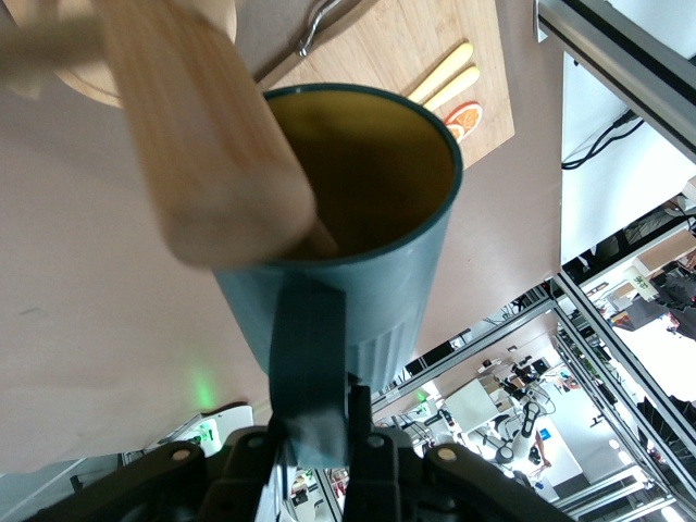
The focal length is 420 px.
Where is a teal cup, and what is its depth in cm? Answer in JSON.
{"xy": [330, 323], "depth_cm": 10.2}
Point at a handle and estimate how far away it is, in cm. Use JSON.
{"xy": [228, 185], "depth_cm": 9.1}
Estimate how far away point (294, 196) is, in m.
0.099
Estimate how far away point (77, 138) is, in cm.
34.5
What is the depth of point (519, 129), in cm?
63.7
